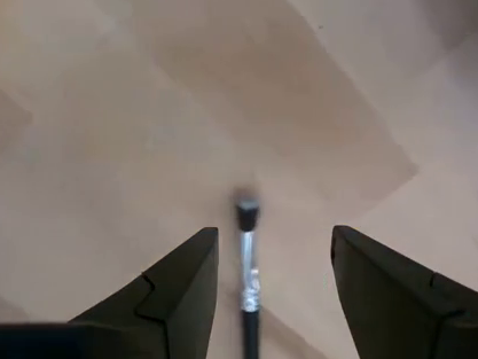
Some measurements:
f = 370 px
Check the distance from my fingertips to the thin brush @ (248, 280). 6.3 cm
